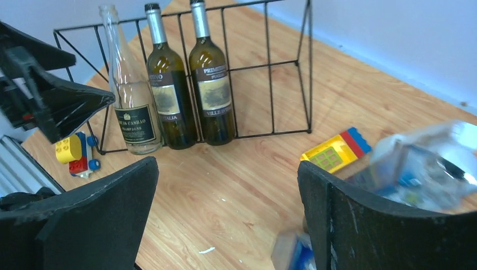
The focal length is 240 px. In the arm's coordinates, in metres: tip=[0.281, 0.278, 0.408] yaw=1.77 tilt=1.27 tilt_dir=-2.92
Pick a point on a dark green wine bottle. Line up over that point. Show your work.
Dark green wine bottle: at (209, 71)
Spot straight below the gripper: (249, 212)
Error right in the image ≈ -0.064 m
Error up in the image ≈ 0.243 m
Image right, in the arm's axes = (cos(yaw), sin(yaw)) = (cos(1.77), sin(1.77)) = (-0.198, 0.980)
Image up, in the arm's axes = (-sin(yaw), cos(yaw)) = (-0.980, -0.198)
Move = error right · image right + error up · image up = -0.064 · (-0.198, 0.980) + 0.243 · (-0.980, -0.198) = (-0.225, -0.111) m
New position = tip + move = (0.281, 0.278) + (-0.225, -0.111) = (0.056, 0.167) m
Distance to move = √((-0.225)² + (-0.111)²) = 0.251 m
Lined up before moving (within 0.02 m)? 0.251 ≥ 0.02, so no
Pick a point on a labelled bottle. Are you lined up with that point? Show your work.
Labelled bottle: at (166, 70)
Spot straight below the gripper: (249, 212)
Error right in the image ≈ -0.149 m
Error up in the image ≈ 0.249 m
Image right, in the arm's axes = (cos(yaw), sin(yaw)) = (cos(1.77), sin(1.77)) = (-0.198, 0.980)
Image up, in the arm's axes = (-sin(yaw), cos(yaw)) = (-0.980, -0.198)
Move = error right · image right + error up · image up = -0.149 · (-0.198, 0.980) + 0.249 · (-0.980, -0.198) = (-0.215, -0.195) m
New position = tip + move = (0.281, 0.278) + (-0.215, -0.195) = (0.066, 0.083) m
Distance to move = √((-0.215)² + (-0.195)²) = 0.290 m
Lined up (within 0.02 m)? 0.290 ≥ 0.02, so no
